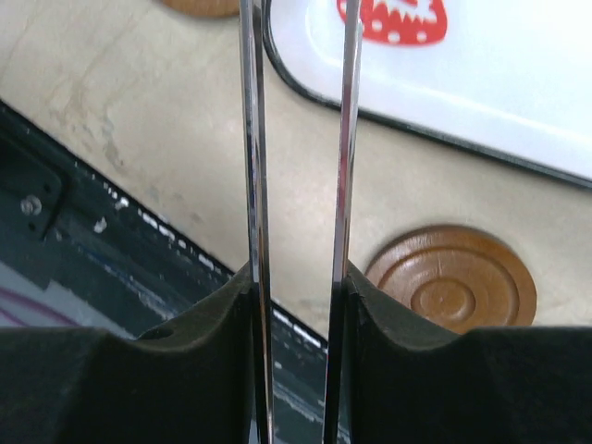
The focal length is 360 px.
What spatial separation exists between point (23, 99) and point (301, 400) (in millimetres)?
312

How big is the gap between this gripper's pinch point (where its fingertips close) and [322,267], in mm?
111

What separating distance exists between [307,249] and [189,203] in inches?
3.56

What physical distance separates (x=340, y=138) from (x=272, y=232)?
0.282 ft

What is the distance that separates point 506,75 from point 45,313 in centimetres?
39.6

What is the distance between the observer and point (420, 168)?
21.8 centimetres

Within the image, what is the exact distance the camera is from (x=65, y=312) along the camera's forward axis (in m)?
0.32

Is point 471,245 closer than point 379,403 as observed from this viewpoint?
No

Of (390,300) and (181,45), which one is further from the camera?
(181,45)

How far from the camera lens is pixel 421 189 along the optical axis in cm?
22.2

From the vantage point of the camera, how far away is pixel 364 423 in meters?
0.08

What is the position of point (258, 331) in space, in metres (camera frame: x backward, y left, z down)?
(-0.113, 0.014, 0.033)

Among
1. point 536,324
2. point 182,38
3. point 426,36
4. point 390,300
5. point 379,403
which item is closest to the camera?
point 379,403

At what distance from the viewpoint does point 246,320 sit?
0.09 m

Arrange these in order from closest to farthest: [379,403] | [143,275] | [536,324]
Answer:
[379,403] < [536,324] < [143,275]

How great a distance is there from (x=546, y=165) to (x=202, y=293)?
0.24 m

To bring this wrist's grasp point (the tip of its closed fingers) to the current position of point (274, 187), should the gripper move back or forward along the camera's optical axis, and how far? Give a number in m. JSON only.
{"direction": "forward", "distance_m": 0.091}

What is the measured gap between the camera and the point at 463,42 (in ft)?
0.60

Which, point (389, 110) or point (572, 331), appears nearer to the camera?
point (572, 331)

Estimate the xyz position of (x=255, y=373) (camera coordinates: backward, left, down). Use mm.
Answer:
(-108, 14, 44)

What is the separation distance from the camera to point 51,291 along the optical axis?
0.31 meters

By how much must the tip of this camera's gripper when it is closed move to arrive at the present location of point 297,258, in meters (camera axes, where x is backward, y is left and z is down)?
(-0.110, 0.002, 0.007)

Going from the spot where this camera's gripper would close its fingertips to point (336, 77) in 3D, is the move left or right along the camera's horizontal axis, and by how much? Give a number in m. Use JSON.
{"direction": "right", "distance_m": 0.020}

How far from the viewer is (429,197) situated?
8.81 inches

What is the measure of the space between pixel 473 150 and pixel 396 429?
0.17 meters

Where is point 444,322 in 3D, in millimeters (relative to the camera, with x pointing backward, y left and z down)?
(-249, -98, 66)

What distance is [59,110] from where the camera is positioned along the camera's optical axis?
9.78 inches
